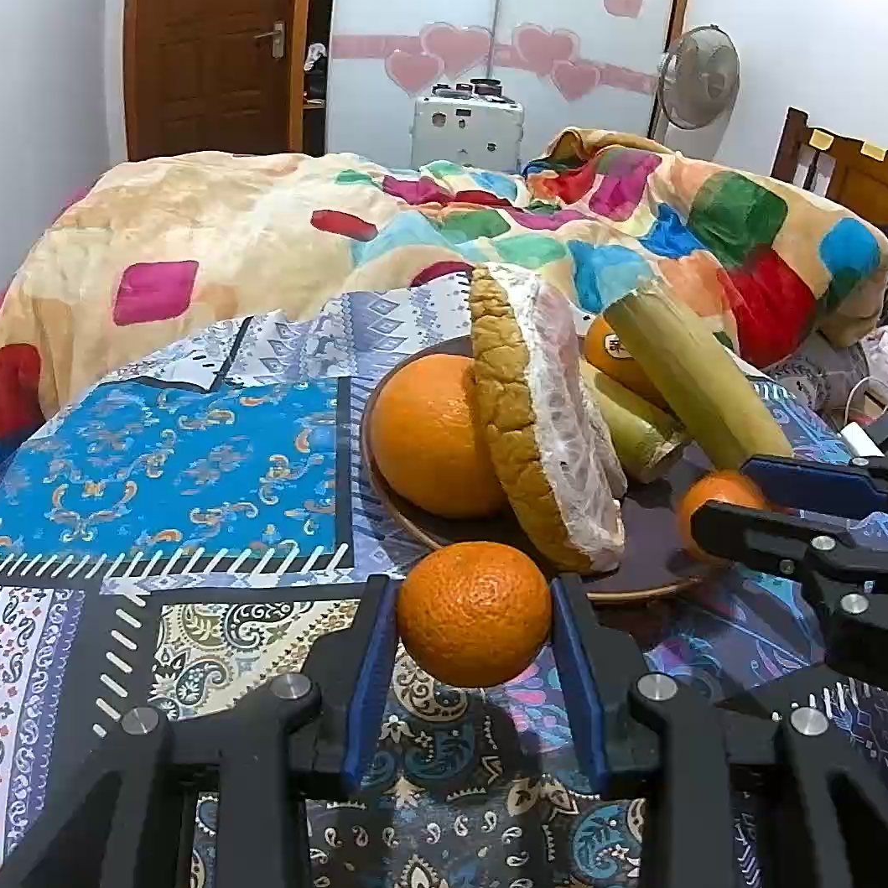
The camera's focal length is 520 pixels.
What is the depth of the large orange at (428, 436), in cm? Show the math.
Physical size: about 5.9 cm
Opposite edges: (410, 362), (449, 518)
Apparent size = sqrt((449 - 410)^2 + (518 - 362)^2) = 161 px
Distance from the camera = focal length * physical size / apparent size = 520 * 5.9 / 161 = 19.1 cm
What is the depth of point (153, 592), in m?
0.17
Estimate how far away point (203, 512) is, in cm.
20.2
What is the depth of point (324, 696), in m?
0.07
